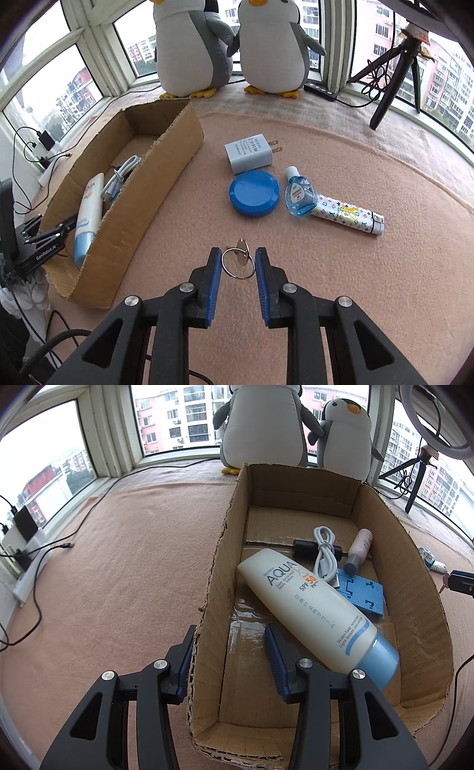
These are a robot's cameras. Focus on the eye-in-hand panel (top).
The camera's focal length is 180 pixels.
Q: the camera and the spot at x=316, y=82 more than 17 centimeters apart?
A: yes
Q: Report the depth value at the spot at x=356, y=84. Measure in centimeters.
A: 26.1 centimeters
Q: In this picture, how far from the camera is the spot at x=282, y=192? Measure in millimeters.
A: 183 millimeters
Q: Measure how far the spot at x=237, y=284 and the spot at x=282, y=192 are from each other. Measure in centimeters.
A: 9.9 centimeters
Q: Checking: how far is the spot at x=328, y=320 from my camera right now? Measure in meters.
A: 0.060 meters
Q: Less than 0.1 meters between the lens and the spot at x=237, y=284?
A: no
